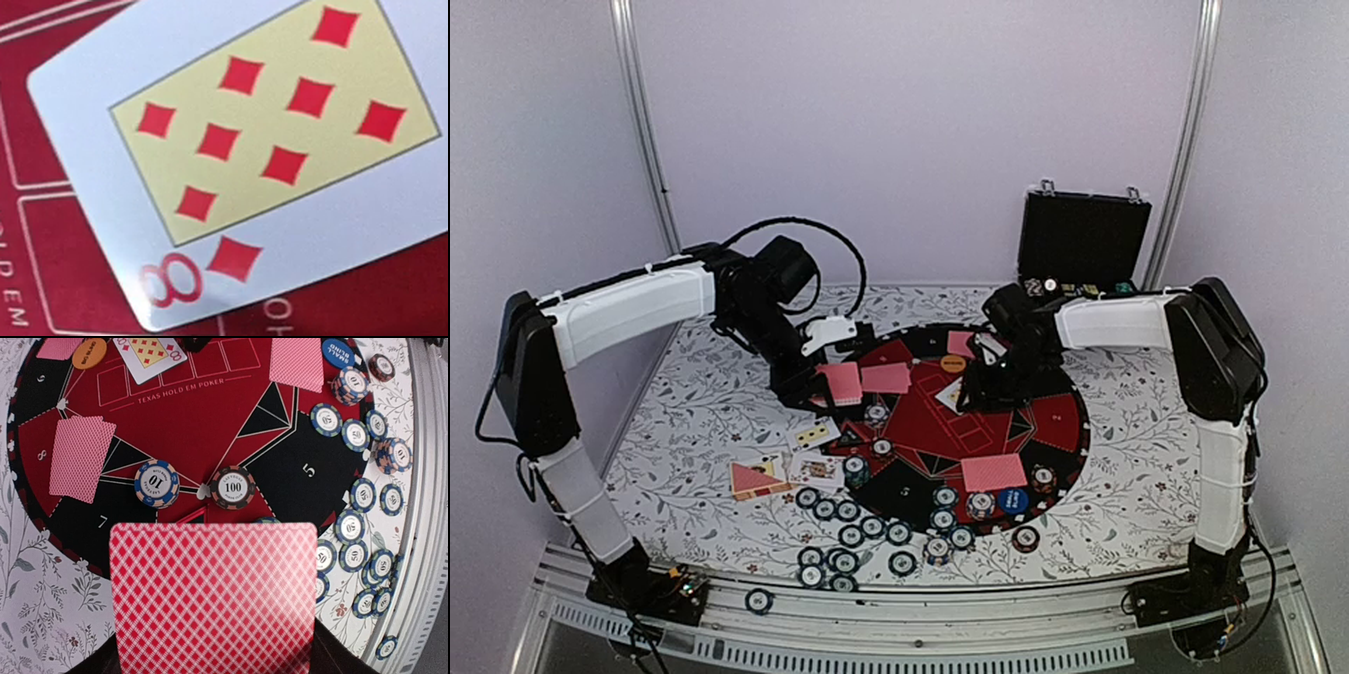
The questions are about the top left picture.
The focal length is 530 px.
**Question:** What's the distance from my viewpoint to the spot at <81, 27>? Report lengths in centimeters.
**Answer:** It's about 10 cm away.

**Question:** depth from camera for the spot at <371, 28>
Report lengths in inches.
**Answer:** Its depth is about 3 in.

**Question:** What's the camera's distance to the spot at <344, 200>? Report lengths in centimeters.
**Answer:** 9 cm, roughly.

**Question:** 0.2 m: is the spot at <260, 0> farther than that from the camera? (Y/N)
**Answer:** N

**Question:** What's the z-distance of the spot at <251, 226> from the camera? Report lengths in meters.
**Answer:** Estimated at 0.10 m.

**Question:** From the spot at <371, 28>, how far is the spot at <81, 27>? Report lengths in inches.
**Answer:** Somewhere around 2 in.

